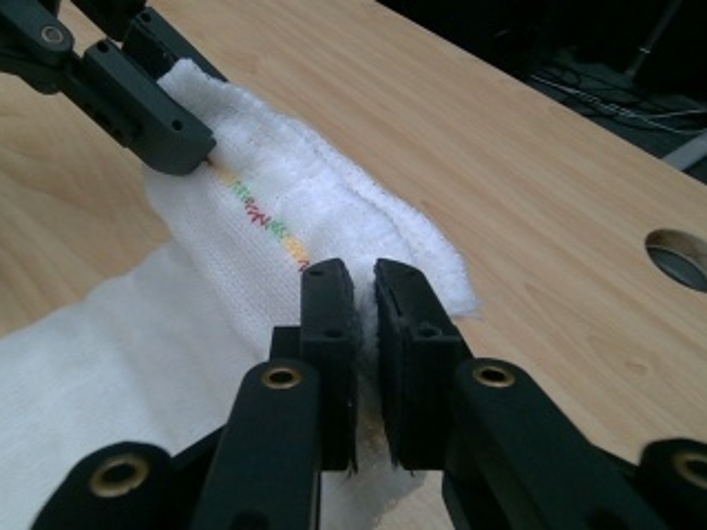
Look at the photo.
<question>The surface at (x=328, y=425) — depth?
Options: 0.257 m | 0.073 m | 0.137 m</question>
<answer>0.073 m</answer>
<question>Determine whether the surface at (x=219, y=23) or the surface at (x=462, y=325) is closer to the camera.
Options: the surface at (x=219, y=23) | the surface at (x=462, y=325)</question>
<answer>the surface at (x=462, y=325)</answer>
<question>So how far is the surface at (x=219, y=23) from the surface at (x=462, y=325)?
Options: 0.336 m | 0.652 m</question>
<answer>0.336 m</answer>
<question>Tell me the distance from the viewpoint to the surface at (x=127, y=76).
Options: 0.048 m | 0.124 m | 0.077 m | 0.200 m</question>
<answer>0.124 m</answer>
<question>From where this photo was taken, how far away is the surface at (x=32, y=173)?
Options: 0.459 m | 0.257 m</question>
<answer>0.257 m</answer>
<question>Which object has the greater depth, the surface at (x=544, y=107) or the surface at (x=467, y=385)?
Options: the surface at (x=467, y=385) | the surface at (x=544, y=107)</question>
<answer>the surface at (x=544, y=107)</answer>
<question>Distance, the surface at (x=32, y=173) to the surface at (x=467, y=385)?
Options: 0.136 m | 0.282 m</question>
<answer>0.282 m</answer>
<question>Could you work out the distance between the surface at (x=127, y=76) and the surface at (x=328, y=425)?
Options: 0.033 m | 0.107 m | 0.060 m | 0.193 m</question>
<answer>0.107 m</answer>
